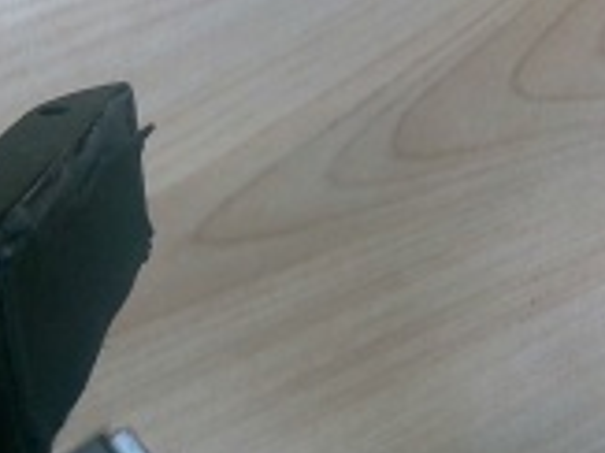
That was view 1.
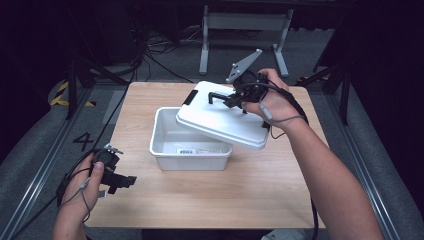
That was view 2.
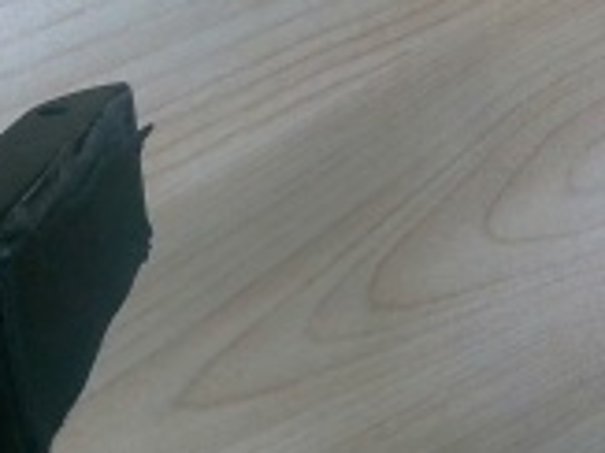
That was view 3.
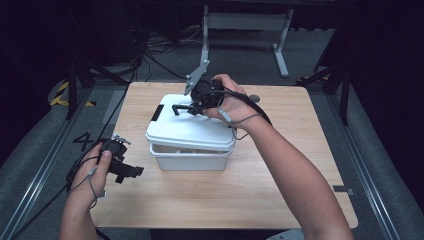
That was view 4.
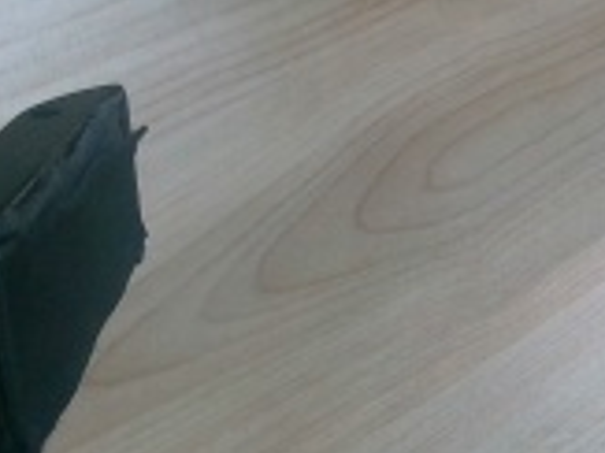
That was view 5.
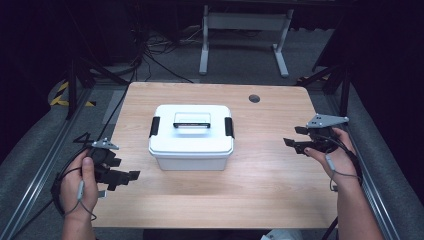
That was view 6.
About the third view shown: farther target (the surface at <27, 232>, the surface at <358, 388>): surface at <358, 388>
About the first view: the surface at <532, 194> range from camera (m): 0.18
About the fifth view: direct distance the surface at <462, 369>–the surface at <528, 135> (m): 0.07
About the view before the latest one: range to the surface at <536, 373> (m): 0.22
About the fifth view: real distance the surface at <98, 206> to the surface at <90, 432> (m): 0.12
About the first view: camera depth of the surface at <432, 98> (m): 0.18
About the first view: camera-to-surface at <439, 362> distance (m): 0.18
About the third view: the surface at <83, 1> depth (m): 0.18
